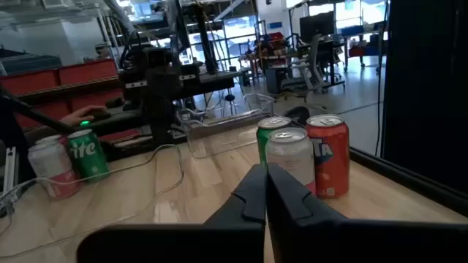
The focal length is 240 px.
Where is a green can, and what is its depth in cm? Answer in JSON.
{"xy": [90, 154], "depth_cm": 56.4}
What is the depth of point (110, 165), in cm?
67.9
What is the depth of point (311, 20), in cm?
392.7
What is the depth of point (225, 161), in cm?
56.7
